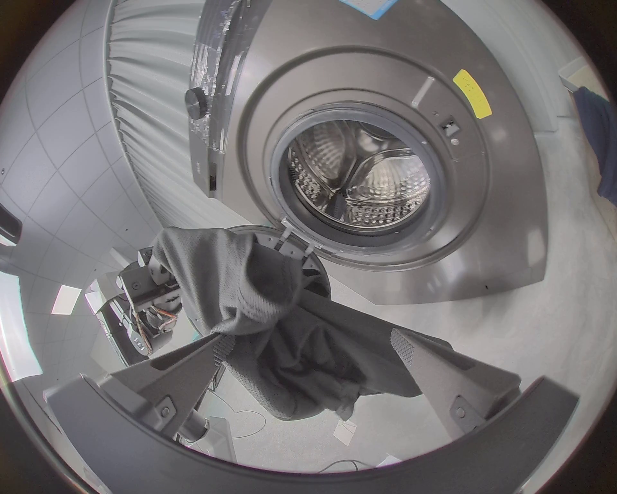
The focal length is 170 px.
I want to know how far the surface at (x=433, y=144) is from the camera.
15.8 cm.
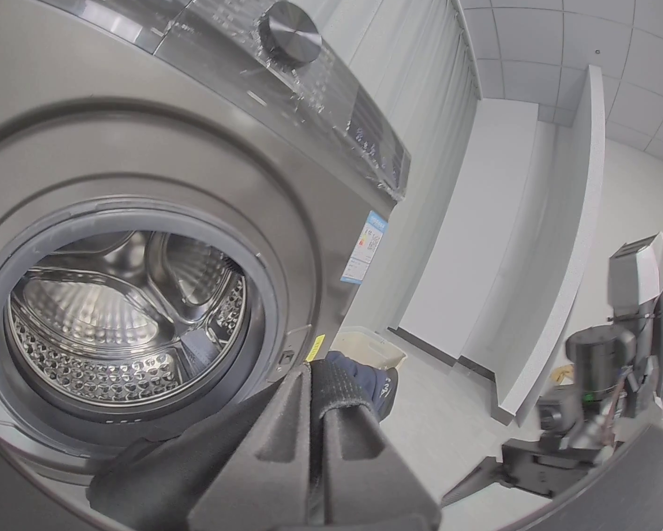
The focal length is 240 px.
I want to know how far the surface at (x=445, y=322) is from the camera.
227.3 cm.
